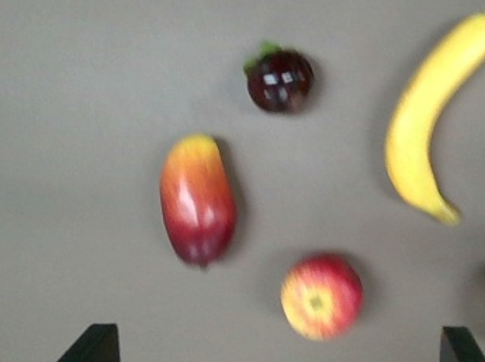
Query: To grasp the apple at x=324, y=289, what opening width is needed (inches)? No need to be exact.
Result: approximately 3 in
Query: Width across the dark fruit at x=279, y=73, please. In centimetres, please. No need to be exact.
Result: approximately 6 cm
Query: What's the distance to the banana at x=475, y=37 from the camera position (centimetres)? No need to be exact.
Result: approximately 47 cm
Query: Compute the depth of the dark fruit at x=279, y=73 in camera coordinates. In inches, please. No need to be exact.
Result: approximately 19 in
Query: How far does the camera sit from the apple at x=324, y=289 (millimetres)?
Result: approximately 465 mm
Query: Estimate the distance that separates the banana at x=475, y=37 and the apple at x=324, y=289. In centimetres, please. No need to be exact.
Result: approximately 25 cm
